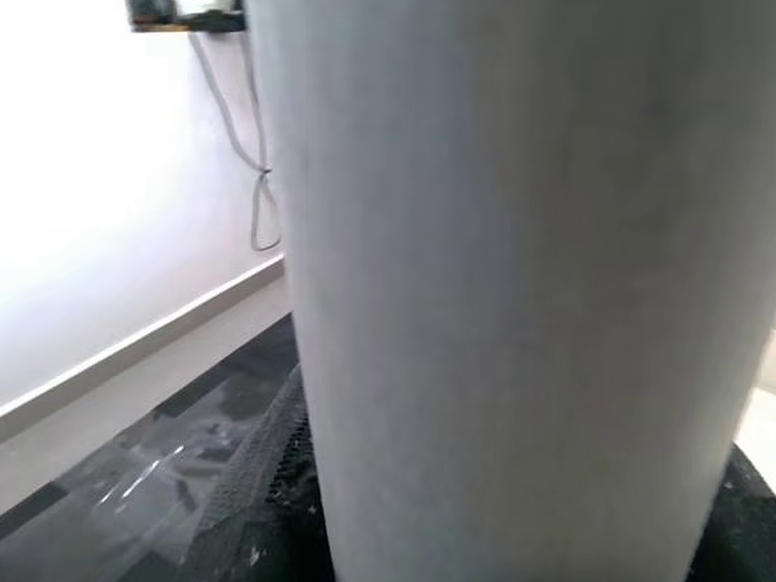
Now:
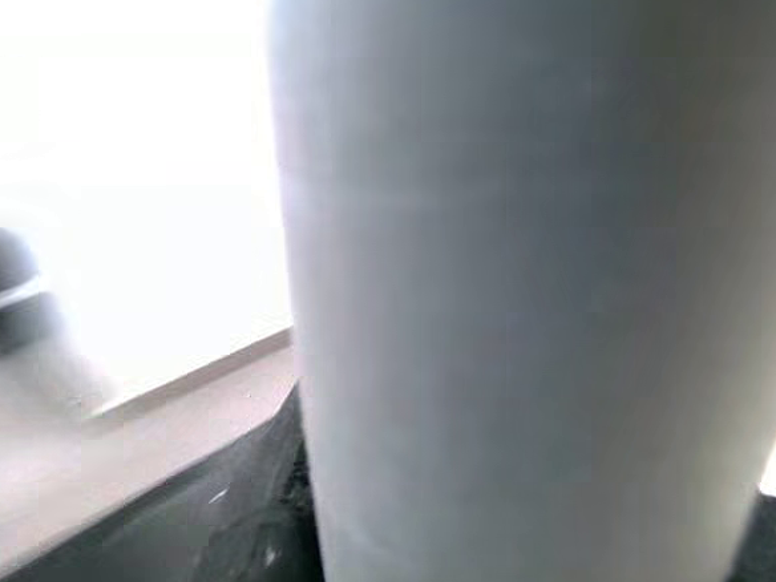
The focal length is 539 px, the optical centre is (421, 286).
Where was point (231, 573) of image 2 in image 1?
on the gripper
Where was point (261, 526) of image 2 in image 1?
on the gripper
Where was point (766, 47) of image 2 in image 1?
out of view
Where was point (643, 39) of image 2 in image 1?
out of view
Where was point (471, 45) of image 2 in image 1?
out of view
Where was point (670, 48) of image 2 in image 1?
out of view
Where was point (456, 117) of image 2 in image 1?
out of view
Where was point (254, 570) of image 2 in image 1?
on the gripper
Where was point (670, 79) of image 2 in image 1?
out of view
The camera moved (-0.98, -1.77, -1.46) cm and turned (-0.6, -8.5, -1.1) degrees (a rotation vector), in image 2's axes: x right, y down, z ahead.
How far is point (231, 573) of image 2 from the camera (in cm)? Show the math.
Same point in image 1: it moves with the camera, so can't triangulate
Estimated depth: about 5.7 cm
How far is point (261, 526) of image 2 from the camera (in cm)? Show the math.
Same point in image 1: it moves with the camera, so can't triangulate
Estimated depth: about 6.2 cm
